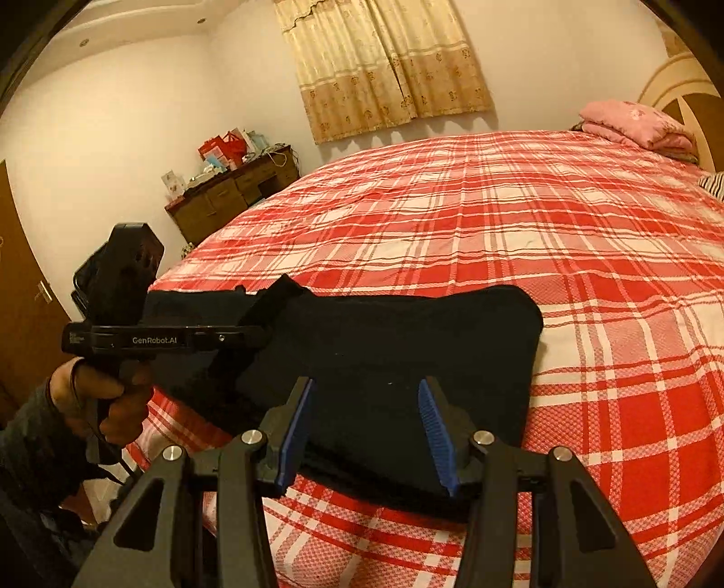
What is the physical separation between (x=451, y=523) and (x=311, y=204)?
68.3 cm

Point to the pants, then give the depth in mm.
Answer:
(407,339), 183 mm

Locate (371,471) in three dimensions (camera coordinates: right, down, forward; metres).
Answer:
(0.004, 0.085, 0.130)

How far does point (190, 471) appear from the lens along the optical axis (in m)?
0.056

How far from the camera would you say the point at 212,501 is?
0.146 m

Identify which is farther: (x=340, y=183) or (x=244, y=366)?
(x=340, y=183)

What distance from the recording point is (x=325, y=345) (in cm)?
20.7

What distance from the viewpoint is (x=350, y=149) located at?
7.204ft

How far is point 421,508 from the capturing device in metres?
0.114

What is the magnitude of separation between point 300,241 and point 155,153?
7.816 feet

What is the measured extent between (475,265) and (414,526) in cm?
23.4

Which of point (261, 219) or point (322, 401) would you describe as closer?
point (322, 401)

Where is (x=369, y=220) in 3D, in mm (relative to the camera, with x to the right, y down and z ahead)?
(10, -148, 437)

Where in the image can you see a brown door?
(23, 294)

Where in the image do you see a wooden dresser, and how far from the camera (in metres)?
(235, 190), 1.834 metres

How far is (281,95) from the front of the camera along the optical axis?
6.454 feet

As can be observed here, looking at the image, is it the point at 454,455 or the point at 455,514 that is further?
the point at 455,514

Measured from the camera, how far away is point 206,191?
5.308 ft

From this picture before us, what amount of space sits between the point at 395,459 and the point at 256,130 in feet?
10.288

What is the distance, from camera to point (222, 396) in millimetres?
207
